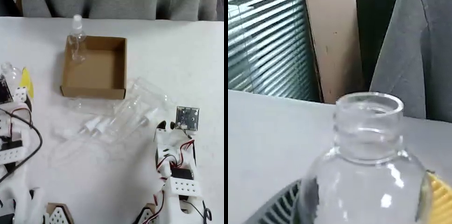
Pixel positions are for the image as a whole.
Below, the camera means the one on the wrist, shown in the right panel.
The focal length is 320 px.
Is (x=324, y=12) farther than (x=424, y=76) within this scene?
Yes

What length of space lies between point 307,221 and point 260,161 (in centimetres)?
29.2

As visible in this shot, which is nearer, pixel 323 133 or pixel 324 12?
pixel 323 133

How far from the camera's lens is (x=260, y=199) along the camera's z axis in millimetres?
317

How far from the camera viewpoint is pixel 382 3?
1196 millimetres

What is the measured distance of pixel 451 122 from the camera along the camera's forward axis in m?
0.410

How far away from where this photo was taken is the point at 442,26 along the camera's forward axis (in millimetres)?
355

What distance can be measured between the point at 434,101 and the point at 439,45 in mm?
72

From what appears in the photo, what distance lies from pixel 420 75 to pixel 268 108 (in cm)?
23.9

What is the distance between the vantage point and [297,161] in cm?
37.3

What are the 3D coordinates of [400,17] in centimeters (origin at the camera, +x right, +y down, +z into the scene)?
(7.0, -10.9, 37.1)

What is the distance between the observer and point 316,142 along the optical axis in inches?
16.01

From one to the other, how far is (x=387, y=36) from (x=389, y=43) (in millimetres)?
14

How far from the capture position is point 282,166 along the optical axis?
0.365 meters

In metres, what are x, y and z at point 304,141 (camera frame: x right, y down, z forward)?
(-0.046, 0.039, 0.411)

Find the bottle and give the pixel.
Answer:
(364, 210)

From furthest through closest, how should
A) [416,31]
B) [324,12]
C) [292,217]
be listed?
[324,12], [416,31], [292,217]

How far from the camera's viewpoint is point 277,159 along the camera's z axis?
377 millimetres
